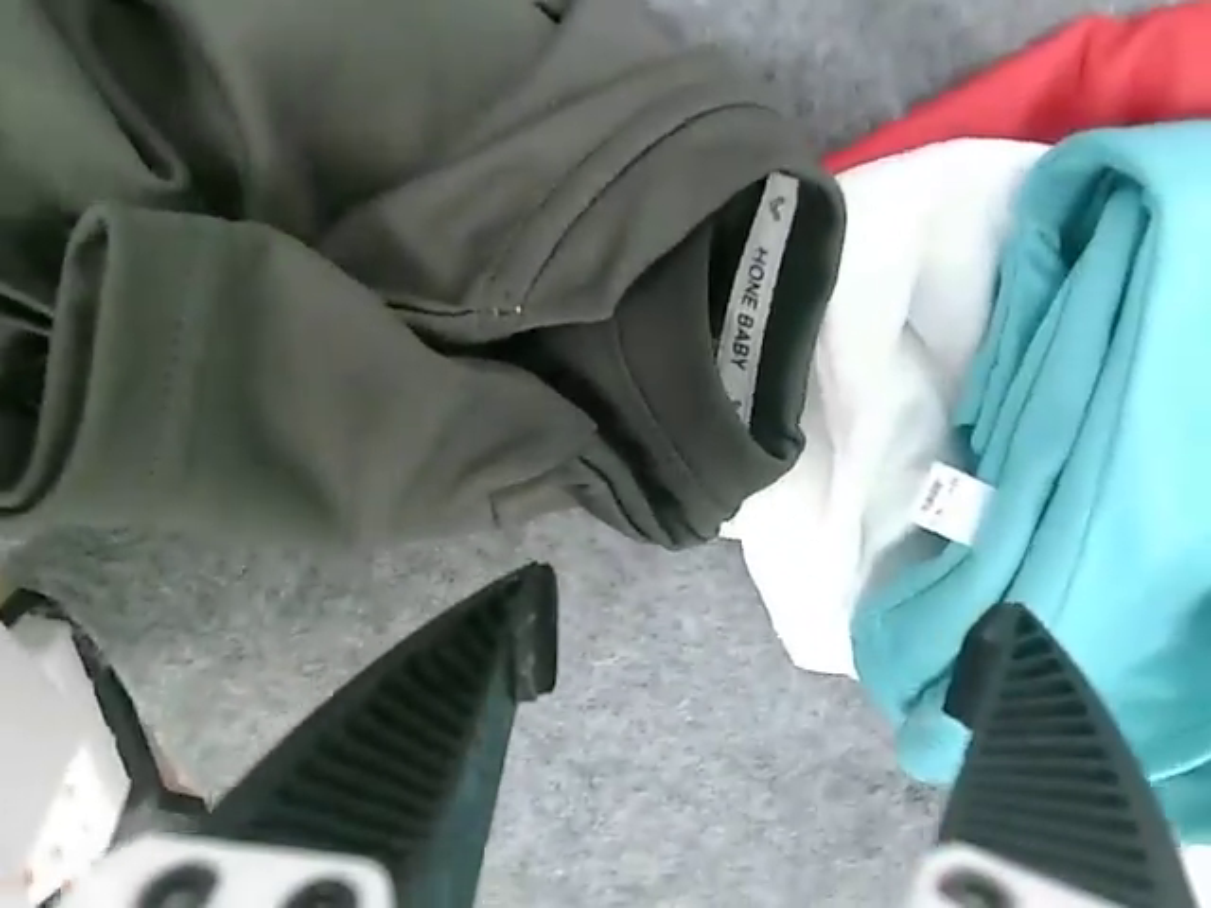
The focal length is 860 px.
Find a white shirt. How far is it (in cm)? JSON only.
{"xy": [882, 377], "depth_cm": 18.8}
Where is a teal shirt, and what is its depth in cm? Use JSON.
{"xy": [1087, 417], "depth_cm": 16.1}
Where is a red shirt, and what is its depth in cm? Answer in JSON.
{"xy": [1022, 86], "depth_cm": 20.0}
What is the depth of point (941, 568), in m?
0.190
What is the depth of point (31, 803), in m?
0.176
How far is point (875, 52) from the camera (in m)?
0.204
